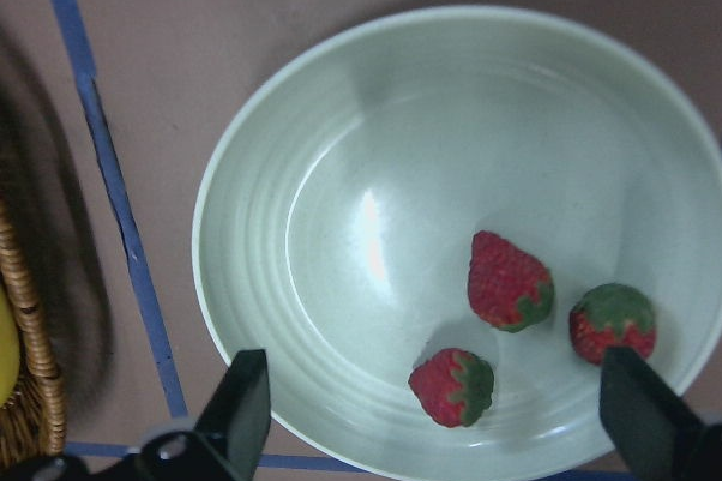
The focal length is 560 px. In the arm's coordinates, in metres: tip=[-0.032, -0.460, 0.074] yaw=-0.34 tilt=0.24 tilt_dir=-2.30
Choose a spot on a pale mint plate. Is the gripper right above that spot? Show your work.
Pale mint plate: pixel (429, 126)
Where the gripper would land: (441, 252)
Offset right in the image ≈ -0.004 m
Offset up in the image ≈ 0.051 m
Image right, in the arm's axes = (cos(yaw), sin(yaw)) = (cos(-0.34), sin(-0.34)) = (0.943, -0.333)
Image up, in the arm's axes = (-sin(yaw), cos(yaw)) = (0.333, 0.943)
Move = offset right × image right + offset up × image up = -0.004 × (0.943, -0.333) + 0.051 × (0.333, 0.943) = (0.013, 0.049) m
Target = tip + move = (-0.032, -0.460) + (0.013, 0.049) = (-0.019, -0.411) m
Length of the move = √(0.013² + 0.049²) = 0.051 m
Lined up (within 0.02 m)? 0.051 ≥ 0.02, so no
